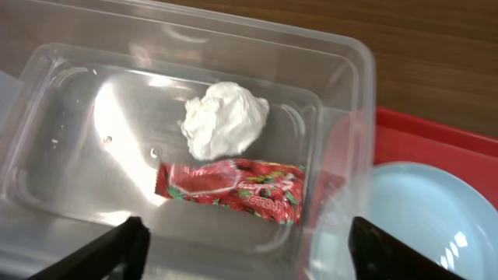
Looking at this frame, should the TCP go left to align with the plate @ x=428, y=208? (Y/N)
N
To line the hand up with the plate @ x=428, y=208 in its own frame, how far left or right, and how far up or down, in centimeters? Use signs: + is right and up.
17.4, -9.5
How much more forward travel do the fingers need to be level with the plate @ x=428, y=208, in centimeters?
12.0
